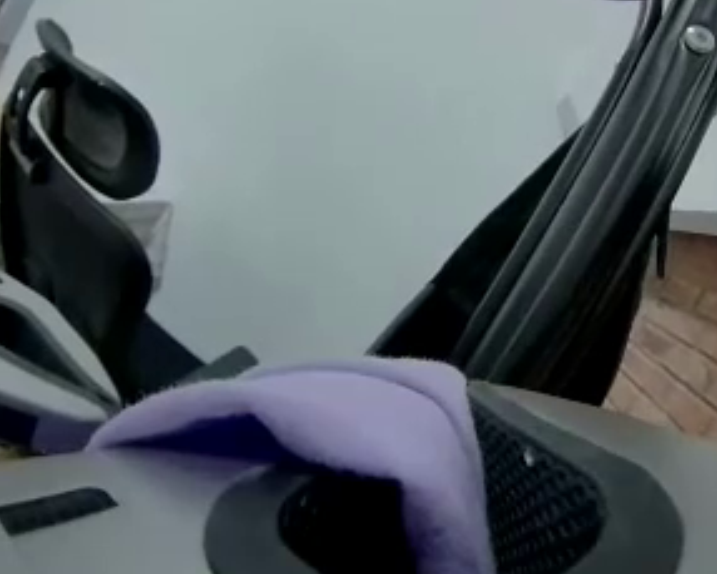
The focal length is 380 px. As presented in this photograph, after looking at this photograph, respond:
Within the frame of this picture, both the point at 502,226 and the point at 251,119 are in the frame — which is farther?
the point at 251,119

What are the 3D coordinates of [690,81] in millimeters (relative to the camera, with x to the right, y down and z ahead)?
(119, -71, 90)

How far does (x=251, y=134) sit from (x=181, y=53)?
43.1 cm

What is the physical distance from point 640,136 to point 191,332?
4.577ft

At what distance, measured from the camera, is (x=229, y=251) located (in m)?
1.220

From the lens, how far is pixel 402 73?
98.2cm

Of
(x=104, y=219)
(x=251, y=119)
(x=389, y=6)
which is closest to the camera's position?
(x=104, y=219)

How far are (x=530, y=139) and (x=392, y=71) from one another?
1.501ft

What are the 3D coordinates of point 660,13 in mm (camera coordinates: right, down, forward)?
(126, -113, 100)

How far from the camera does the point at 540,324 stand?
0.440 ft

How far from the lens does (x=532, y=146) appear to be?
93.8 centimetres

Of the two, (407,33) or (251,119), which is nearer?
(407,33)

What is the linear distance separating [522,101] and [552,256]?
39.86 inches

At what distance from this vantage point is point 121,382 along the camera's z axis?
2.137 feet

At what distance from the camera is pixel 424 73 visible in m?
0.967

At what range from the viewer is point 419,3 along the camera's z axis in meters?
0.922

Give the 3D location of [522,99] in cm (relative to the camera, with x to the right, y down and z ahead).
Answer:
(45.9, -53.1, 91.5)

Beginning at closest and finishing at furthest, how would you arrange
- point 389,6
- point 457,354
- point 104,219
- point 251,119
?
point 457,354 → point 104,219 → point 389,6 → point 251,119

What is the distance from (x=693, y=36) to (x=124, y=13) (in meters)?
1.795

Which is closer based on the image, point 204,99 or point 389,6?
point 389,6

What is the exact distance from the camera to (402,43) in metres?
0.963

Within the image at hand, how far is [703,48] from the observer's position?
82mm

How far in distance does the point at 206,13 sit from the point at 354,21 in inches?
21.74
